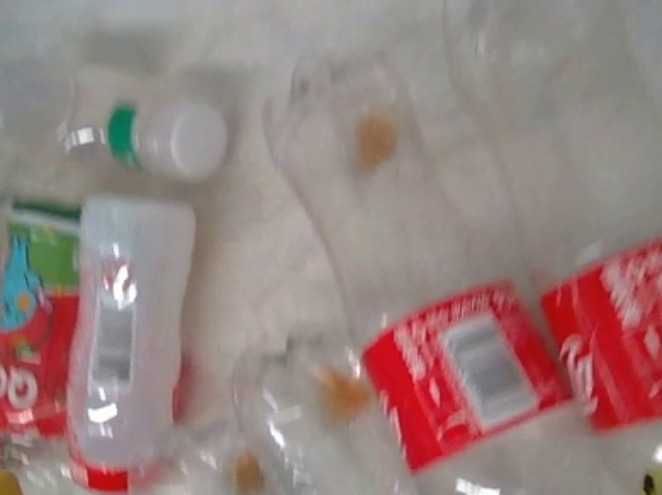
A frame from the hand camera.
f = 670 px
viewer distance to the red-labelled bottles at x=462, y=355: 8.3 in
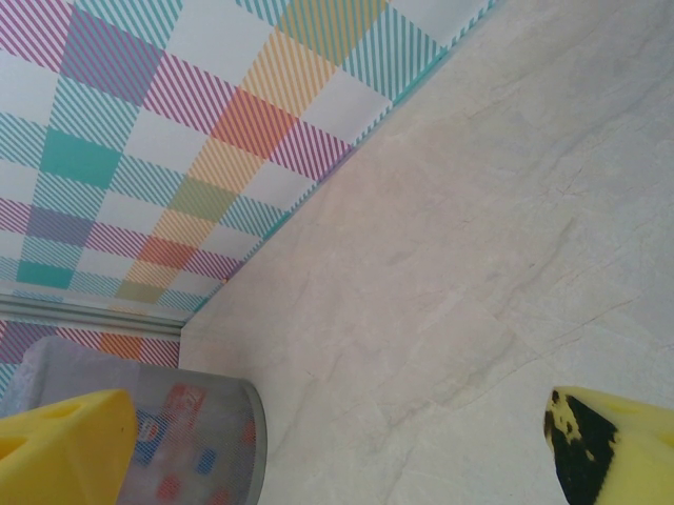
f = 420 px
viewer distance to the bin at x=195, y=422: 20.7 in
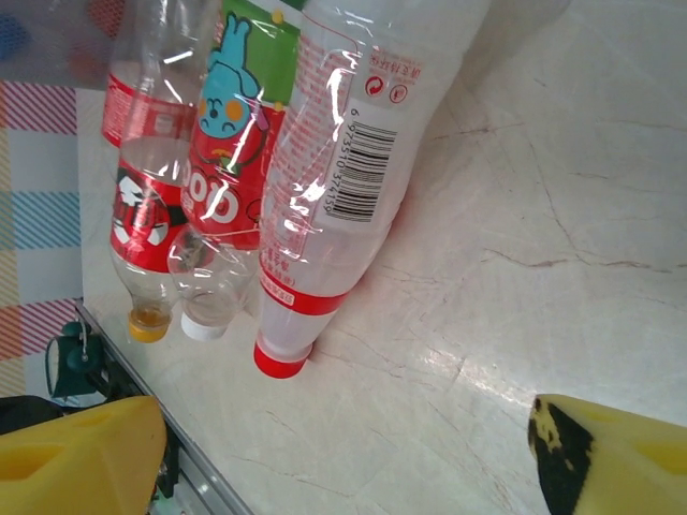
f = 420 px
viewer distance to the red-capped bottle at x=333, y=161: 5.7 in
